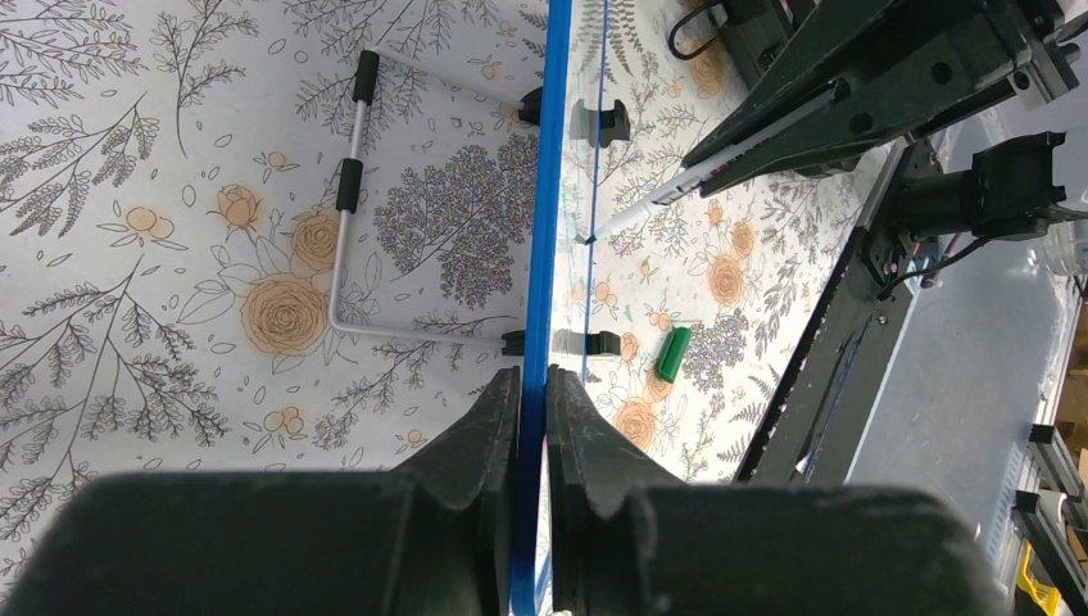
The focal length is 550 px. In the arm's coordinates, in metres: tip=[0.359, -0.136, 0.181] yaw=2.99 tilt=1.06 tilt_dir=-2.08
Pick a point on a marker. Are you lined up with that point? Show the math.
Marker: pixel (697, 173)
Going straight down, the gripper lands at: (375, 371)
Gap right in the image ≈ 0.113 m
Gap up in the image ≈ 0.092 m
Image right, in the arm's axes = (cos(yaw), sin(yaw)) = (cos(2.99), sin(2.99)) = (-0.989, 0.151)
Image up, in the arm's axes = (-sin(yaw), cos(yaw)) = (-0.151, -0.989)
Move = gap right · image right + gap up · image up = 0.113 · (-0.989, 0.151) + 0.092 · (-0.151, -0.989) = (-0.126, -0.074) m
Target = tip + move = (0.359, -0.136) + (-0.126, -0.074) = (0.233, -0.210) m
Length of the move = √((-0.126)² + (-0.074)²) = 0.146 m
Lined up (within 0.02 m)? 0.146 ≥ 0.02, so no
